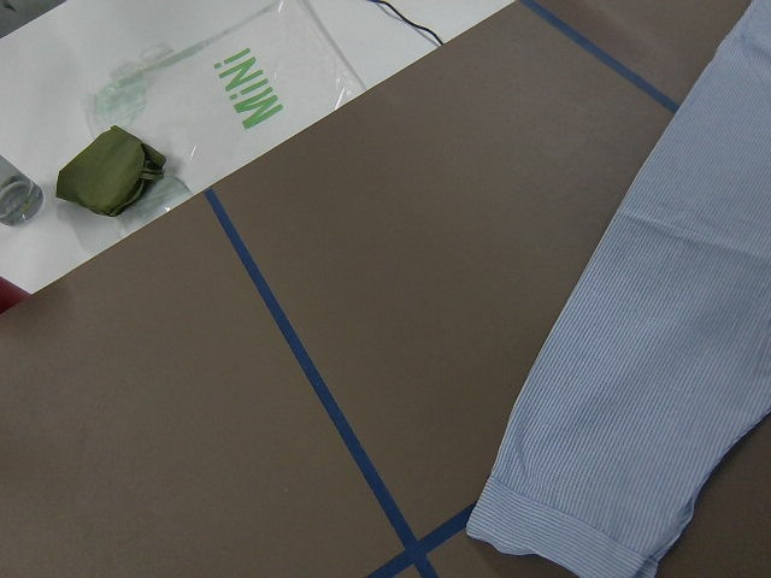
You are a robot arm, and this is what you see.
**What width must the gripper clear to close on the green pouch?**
0.112 meters

